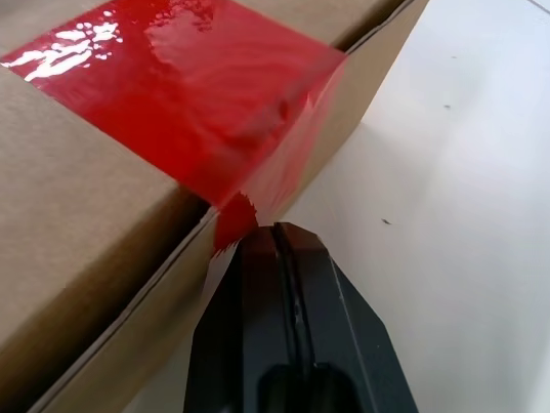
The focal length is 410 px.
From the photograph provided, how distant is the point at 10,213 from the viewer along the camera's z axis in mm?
59

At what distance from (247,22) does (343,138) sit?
2.40 inches

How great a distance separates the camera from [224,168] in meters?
0.068

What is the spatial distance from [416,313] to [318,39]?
77mm

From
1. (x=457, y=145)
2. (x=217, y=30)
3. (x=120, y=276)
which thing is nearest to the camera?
(x=120, y=276)

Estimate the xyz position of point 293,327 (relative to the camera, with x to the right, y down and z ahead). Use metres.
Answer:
(0.003, 0.018, 0.062)

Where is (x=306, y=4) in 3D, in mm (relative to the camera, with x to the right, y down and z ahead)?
(7, -46, 93)

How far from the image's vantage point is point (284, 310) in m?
0.064

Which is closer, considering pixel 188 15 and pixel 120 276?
pixel 120 276

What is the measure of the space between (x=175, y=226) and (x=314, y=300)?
0.025 m

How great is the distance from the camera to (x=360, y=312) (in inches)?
2.59

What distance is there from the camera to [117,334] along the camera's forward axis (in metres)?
0.059

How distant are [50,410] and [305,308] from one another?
3.9cm

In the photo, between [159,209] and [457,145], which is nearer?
[159,209]

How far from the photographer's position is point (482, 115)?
6.50 inches

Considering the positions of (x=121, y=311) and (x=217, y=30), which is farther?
(x=217, y=30)

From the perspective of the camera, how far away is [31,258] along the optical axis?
5.5 cm

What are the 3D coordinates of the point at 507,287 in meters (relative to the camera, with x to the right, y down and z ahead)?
(0.069, 0.024, 0.124)

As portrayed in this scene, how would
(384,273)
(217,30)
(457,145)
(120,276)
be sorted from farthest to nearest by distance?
(457,145) → (384,273) → (217,30) → (120,276)

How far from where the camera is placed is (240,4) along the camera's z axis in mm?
91

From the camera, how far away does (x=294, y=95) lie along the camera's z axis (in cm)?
7.8

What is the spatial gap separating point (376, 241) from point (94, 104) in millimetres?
88

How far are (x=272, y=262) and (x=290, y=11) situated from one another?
0.057m
